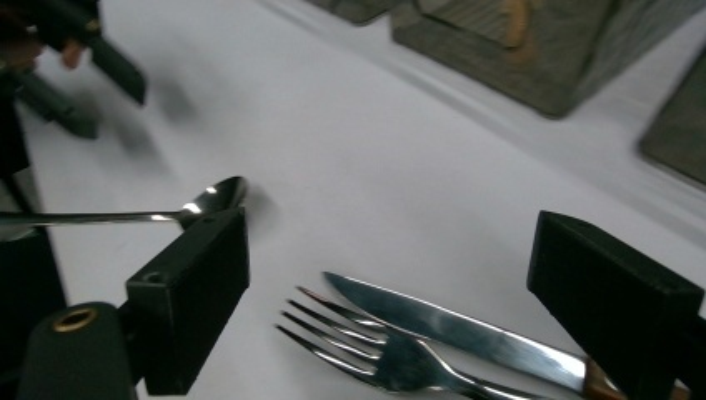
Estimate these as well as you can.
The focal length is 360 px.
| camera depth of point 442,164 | 20.2 cm |
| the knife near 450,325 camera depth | 14.6 cm |
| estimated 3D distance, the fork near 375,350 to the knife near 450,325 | 3.2 cm |
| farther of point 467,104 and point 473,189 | point 467,104 |
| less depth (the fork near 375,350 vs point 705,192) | the fork near 375,350 |
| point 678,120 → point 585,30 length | 5.8 cm |
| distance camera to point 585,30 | 16.9 cm |
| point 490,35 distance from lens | 20.9 cm |
